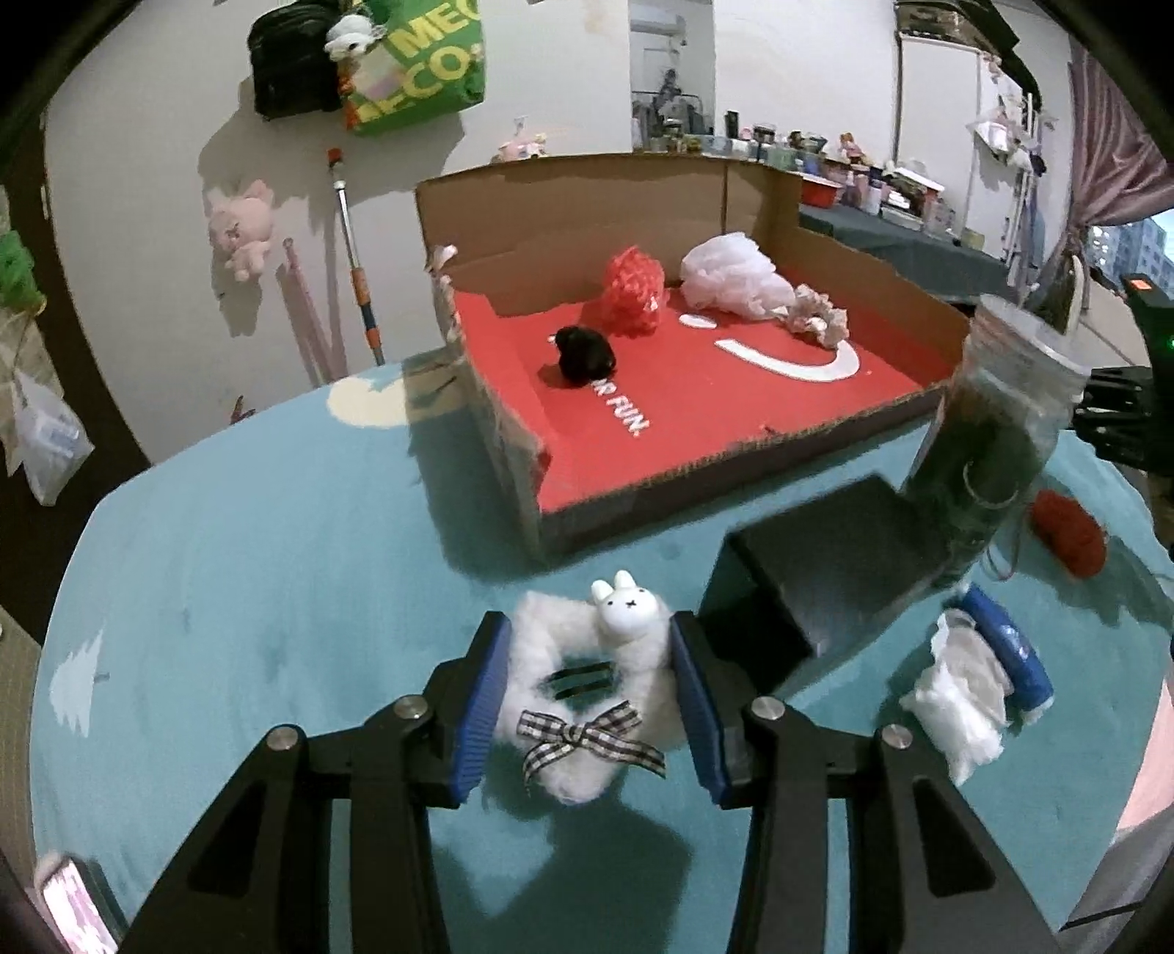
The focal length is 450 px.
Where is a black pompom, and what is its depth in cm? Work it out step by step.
Position in the image: (585, 352)
Opposite edges: (559, 360), (609, 345)
Apparent span = sqrt((609 - 559)^2 + (360 - 345)^2) = 52 px
Real span ≈ 3.2 cm
Depth = focal length * real span / apparent span = 450 * 3.2 / 52 = 27.7 cm
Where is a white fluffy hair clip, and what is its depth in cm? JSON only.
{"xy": [577, 753], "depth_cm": 10.0}
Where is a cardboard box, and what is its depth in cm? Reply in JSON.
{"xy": [687, 422], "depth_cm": 24.2}
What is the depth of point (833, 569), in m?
0.103
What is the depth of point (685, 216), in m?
0.344
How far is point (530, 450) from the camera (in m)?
0.144
